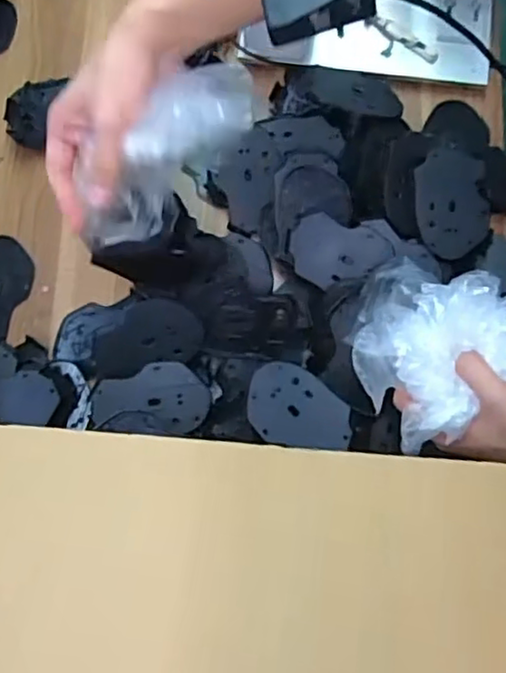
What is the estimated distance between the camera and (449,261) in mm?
648

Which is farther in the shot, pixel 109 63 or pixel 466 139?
pixel 466 139

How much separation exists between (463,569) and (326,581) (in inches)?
2.76

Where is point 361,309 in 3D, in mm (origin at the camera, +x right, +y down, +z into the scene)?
(101, -28, 603)

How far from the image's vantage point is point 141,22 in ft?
1.351

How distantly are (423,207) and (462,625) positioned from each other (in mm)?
418

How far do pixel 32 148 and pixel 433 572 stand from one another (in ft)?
1.882

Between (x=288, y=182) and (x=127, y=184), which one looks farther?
(x=288, y=182)

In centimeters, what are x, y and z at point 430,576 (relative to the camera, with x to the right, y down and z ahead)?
(9.0, 11.9, 34.1)

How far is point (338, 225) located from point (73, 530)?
39.0 centimetres

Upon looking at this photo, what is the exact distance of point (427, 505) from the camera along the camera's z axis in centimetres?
35.8

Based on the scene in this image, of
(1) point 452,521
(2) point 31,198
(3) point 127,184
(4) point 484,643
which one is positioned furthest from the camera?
(2) point 31,198

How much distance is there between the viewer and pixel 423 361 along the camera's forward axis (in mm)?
468

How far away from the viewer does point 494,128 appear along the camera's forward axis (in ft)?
2.251

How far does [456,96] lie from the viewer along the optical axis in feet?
2.289

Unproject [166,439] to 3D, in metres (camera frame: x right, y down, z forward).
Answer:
(-0.047, 0.055, 0.367)

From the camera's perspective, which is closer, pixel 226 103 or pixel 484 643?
pixel 484 643

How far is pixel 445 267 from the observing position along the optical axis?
65.0 centimetres

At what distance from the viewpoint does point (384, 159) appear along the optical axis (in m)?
0.645

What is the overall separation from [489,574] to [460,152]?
447 millimetres

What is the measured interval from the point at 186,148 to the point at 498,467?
285 millimetres

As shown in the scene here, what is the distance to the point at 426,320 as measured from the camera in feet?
1.577

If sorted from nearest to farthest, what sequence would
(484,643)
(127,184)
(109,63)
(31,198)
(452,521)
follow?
(484,643) → (452,521) → (109,63) → (127,184) → (31,198)
